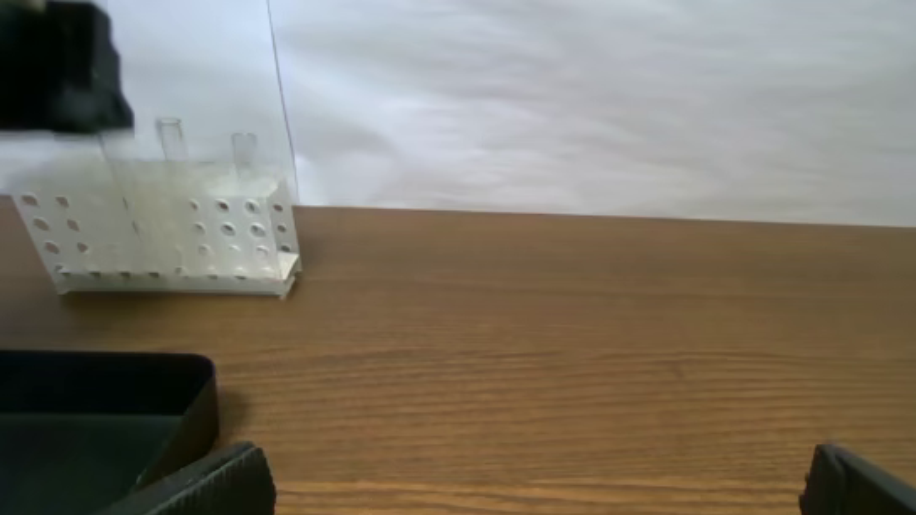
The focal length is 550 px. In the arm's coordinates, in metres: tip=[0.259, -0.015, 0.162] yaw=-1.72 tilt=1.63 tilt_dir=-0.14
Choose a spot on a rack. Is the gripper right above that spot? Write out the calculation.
Rack: at (160, 244)
Going straight down, the gripper lands: below the image
Gap right in the image ≈ -0.309 m
Gap up in the image ≈ 0.302 m
Image right, in the arm's axes = (cos(yaw), sin(yaw)) = (cos(-1.72), sin(-1.72)) = (-0.149, -0.989)
Image up, in the arm's axes = (-sin(yaw), cos(yaw)) = (0.989, -0.149)
Move = gap right × image right + gap up × image up = -0.309 × (-0.149, -0.989) + 0.302 × (0.989, -0.149) = (0.345, 0.261) m
Target = tip + move = (0.259, -0.015) + (0.345, 0.261) = (0.604, 0.246) m
Distance to move = √(0.345² + 0.261²) = 0.433 m
Lined up (within 0.02 m)? 0.433 ≥ 0.02, so no
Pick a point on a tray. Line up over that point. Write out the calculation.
Tray: at (93, 419)
Going straight down, the gripper lands: below the image
Gap right in the image ≈ -0.265 m
Gap up in the image ≈ 0.156 m
Image right, in the arm's axes = (cos(yaw), sin(yaw)) = (cos(-1.72), sin(-1.72)) = (-0.149, -0.989)
Image up, in the arm's axes = (-sin(yaw), cos(yaw)) = (0.989, -0.149)
Move = gap right × image right + gap up × image up = -0.265 × (-0.149, -0.989) + 0.156 × (0.989, -0.149) = (0.194, 0.239) m
Target = tip + move = (0.259, -0.015) + (0.194, 0.239) = (0.453, 0.224) m
Distance to move = √(0.194² + 0.239²) = 0.308 m
Already lined up (within 0.02 m)? 0.308 ≥ 0.02, so no
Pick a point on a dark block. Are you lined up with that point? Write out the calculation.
Dark block: at (61, 68)
Going straight down, the gripper lands: below the image
Gap right in the image ≈ -0.263 m
Gap up in the image ≈ 0.219 m
Image right, in the arm's axes = (cos(yaw), sin(yaw)) = (cos(-1.72), sin(-1.72)) = (-0.149, -0.989)
Image up, in the arm's axes = (-sin(yaw), cos(yaw)) = (0.989, -0.149)
Move = gap right × image right + gap up × image up = -0.263 × (-0.149, -0.989) + 0.219 × (0.989, -0.149) = (0.256, 0.227) m
Target = tip + move = (0.259, -0.015) + (0.256, 0.227) = (0.515, 0.212) m
Distance to move = √(0.256² + 0.227²) = 0.342 m
Lined up (within 0.02 m)? 0.342 ≥ 0.02, so no
